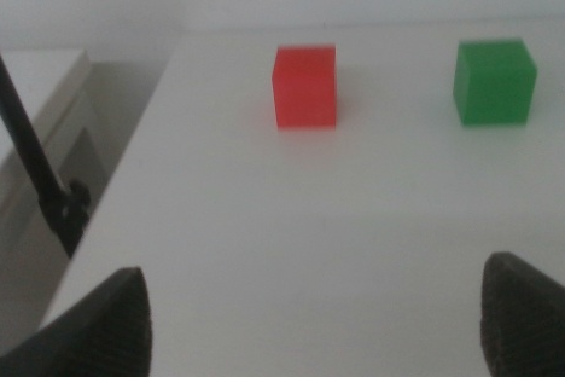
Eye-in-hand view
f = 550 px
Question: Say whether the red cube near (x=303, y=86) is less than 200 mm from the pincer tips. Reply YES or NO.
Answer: NO

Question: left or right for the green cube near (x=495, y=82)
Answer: right

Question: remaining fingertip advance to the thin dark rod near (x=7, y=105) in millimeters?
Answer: around 310 mm

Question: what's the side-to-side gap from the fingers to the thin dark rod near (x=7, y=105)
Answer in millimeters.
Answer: 229 mm left

